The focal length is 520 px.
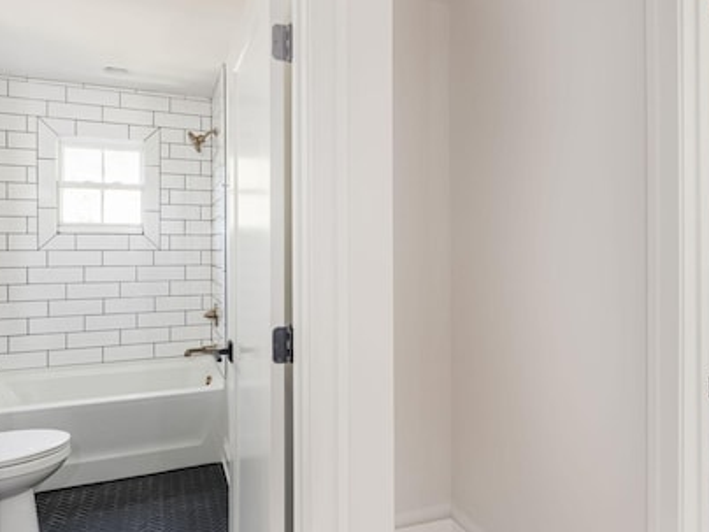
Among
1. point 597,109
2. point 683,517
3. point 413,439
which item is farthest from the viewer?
point 413,439

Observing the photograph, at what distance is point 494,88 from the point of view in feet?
7.42

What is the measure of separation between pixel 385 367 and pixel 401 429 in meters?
1.37

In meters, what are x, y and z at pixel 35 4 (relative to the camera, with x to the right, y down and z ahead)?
(-1.52, -1.25, 2.48)

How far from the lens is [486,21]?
2.29 m

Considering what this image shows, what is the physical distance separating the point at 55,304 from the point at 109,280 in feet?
1.25

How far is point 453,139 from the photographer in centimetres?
255

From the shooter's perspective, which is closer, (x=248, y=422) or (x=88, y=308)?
(x=248, y=422)

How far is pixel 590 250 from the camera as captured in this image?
1795mm

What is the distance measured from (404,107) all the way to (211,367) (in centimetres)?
246

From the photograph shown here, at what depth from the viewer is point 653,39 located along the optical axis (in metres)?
1.52

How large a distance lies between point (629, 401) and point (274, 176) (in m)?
1.29

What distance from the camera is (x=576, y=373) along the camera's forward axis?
1.87m

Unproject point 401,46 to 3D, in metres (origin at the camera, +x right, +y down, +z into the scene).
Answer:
(0.22, -1.05, 2.48)

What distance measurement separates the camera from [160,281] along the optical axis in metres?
3.89

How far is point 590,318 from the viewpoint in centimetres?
180

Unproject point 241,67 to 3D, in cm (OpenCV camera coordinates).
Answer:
(-38, -66, 174)

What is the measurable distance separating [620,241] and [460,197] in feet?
3.08

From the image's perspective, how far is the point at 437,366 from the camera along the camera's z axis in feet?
8.46

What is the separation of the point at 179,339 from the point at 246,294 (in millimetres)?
2523

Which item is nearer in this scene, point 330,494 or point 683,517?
point 330,494

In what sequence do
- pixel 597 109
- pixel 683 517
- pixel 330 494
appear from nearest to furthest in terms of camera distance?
1. pixel 330 494
2. pixel 683 517
3. pixel 597 109
